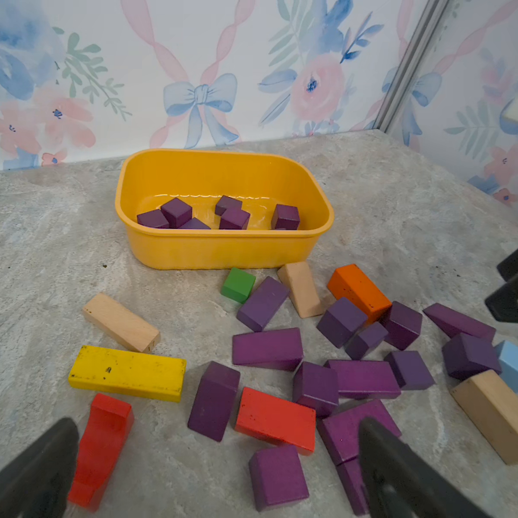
Along its longest axis, the yellow bar at column 117, row 371 measures 8.9 centimetres.
Between the yellow storage bin at column 162, row 175 and the red block at column 102, row 439, the one that lies farther from the camera is the yellow storage bin.
